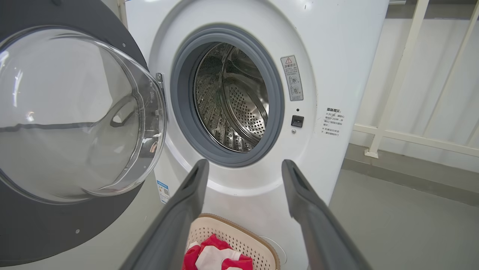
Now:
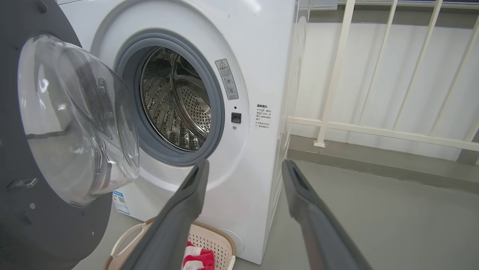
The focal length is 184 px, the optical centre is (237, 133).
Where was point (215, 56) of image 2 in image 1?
[282, 52]
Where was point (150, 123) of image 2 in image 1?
[199, 120]
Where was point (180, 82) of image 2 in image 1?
[228, 80]
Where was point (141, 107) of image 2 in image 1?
[192, 104]
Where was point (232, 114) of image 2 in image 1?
[293, 116]
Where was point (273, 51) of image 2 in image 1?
[356, 47]
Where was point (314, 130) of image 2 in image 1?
[365, 138]
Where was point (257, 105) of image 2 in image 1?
[327, 109]
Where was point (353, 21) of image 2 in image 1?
[426, 17]
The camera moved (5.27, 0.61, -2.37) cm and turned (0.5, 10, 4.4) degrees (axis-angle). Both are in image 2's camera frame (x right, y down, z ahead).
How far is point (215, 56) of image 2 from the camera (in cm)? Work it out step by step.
In image 1: (282, 52)
Lens distortion: small
With the camera's turn undone = (282, 52) rotated by (-0.5, -10, -4.4) degrees = (243, 54)
Shift in x = 243 − 215 = 28 px
Pixels from centre = 243 − 237 = 6 px
Depth = (focal length × move right − pixels from centre × move ahead) ÷ shift = (184 × 5.27 − 6 × (-2.37)) ÷ 28 = (969.68 − (-14.22)) ÷ 28 = 983.9 ÷ 28 = 35.1 cm
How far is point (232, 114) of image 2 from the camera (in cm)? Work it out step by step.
In image 1: (293, 116)
Lens distortion: small
With the camera's turn undone = (293, 116) rotated by (-0.5, -10, -4.4) degrees = (258, 115)
Shift in x = 258 − 232 = 26 px
Pixels from centre = 258 − 237 = 21 px
Depth = (focal length × move right − pixels from centre × move ahead) ÷ shift = (184 × 5.27 − 21 × (-2.37)) ÷ 26 = (969.68 − (-49.77)) ÷ 26 = 1019.45 ÷ 26 = 39.2 cm
